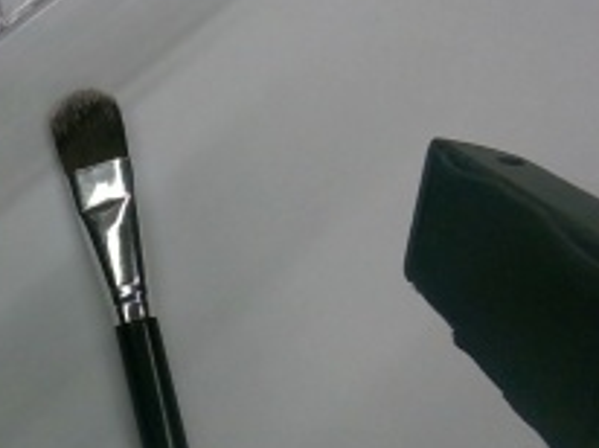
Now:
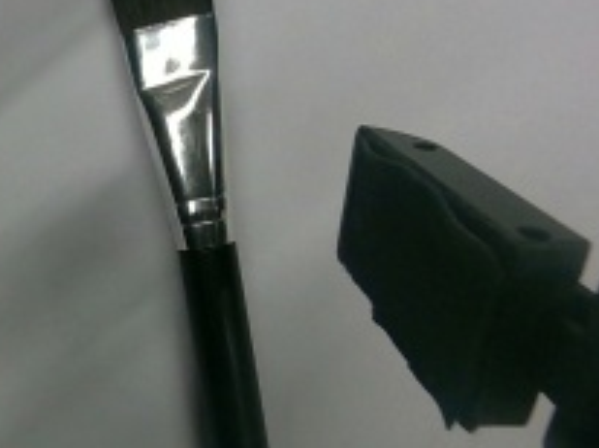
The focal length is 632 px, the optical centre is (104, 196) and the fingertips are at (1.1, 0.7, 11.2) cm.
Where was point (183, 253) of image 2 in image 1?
[118, 328]
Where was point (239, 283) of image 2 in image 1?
[164, 351]
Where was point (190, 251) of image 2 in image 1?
[123, 326]
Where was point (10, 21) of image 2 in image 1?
out of view
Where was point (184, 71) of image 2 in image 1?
[111, 196]
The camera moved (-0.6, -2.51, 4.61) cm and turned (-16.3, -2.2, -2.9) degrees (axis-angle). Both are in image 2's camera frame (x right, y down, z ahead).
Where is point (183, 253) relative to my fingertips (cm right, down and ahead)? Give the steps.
Match in image 1: (118, 328)
Lens distortion: small
Without the rotation = (118, 328) rotated by (16.3, 2.2, 2.9) degrees = (140, 147)
Parallax in y = 147 - 253 = -106 px
Pixels from centre = 147 - 196 = -49 px
Depth = (focal length × move down - pixels from centre × move ahead) / parallax = (632 × (-2.51) - (-49) × 4.61) / (-106) = (-1586.32 - (-225.89)) / (-106) = -1360.43 / (-106) = 12.8 cm
Right of the camera = (x - centre x) × depth / focal length = (183 - 104) × 12.8 / 632 = 1.6 cm
Down from the camera = (y - centre y) × depth / focal length = (253 - 196) × 12.8 / 632 = 1.2 cm
From the fingertips = (right, down, depth) - fingertips = (1.6, 1.2, 12.8) - (1.1, 0.7, 11.2) = (0.5, 0.5, 1.6) cm
Would closing now pinch that exact spot? maybe
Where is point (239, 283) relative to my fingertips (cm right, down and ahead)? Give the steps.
Match in image 1: (164, 351)
Lens distortion: small
Without the rotation = (164, 351) rotated by (16.3, 2.2, 2.9) degrees = (183, 172)
Parallax in y = 172 - 283 = -111 px
Pixels from centre = 172 - 196 = -24 px
Depth = (focal length × move down - pixels from centre × move ahead) / parallax = (632 × (-2.51) - (-24) × 4.61) / (-111) = (-1586.32 - (-110.64)) / (-111) = -1475.68 / (-111) = 13.3 cm
Right of the camera = (x - centre x) × depth / focal length = (239 - 104) × 13.3 / 632 = 2.8 cm
Down from the camera = (y - centre y) × depth / focal length = (283 - 196) × 13.3 / 632 = 1.8 cm
From the fingertips = (right, down, depth) - fingertips = (2.8, 1.8, 13.3) - (1.1, 0.7, 11.2) = (1.7, 1.1, 2.1) cm
Would closing now pinch that exact spot? no
